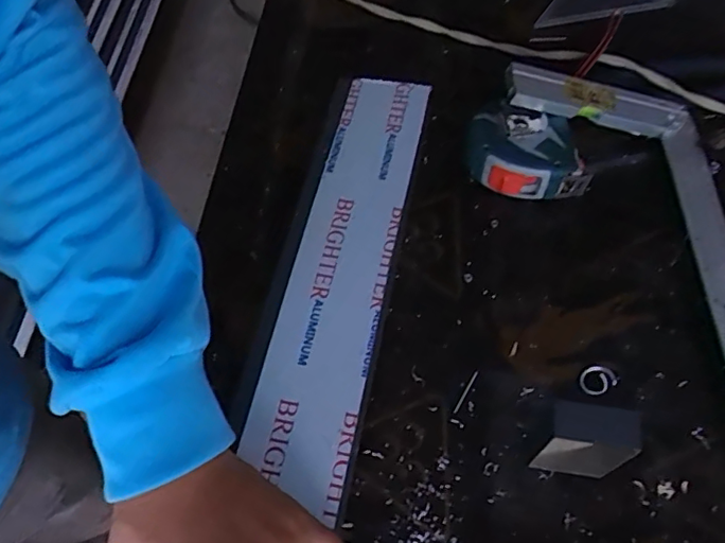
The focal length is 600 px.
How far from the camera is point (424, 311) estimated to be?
17.29 inches

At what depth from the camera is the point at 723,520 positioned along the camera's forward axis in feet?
1.200

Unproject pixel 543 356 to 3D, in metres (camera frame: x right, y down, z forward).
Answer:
(0.126, 0.060, 0.419)

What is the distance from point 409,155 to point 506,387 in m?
0.179

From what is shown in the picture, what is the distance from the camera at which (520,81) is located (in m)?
0.454

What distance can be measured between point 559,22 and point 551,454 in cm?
39.9

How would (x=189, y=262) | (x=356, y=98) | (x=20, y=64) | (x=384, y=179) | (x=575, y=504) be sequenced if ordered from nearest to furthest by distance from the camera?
(x=20, y=64)
(x=189, y=262)
(x=575, y=504)
(x=384, y=179)
(x=356, y=98)

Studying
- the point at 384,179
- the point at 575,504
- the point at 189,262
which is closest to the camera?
the point at 189,262

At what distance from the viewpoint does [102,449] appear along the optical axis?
282mm

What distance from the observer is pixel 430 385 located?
1.356 feet

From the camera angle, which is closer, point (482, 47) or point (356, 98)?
point (356, 98)

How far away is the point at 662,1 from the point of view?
56.1 cm

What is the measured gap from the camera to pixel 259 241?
469 mm

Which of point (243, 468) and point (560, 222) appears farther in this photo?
point (560, 222)

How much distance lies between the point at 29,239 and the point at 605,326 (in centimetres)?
36.1

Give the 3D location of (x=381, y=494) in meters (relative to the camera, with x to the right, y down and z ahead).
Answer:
(0.012, 0.142, 0.383)

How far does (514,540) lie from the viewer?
0.367 meters

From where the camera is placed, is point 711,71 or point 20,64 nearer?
point 20,64

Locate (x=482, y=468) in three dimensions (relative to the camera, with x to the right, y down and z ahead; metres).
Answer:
(0.077, 0.127, 0.387)

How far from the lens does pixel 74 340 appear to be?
28.2 cm

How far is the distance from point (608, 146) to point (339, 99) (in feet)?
0.739

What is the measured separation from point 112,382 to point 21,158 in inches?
4.27

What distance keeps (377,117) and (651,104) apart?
0.735ft
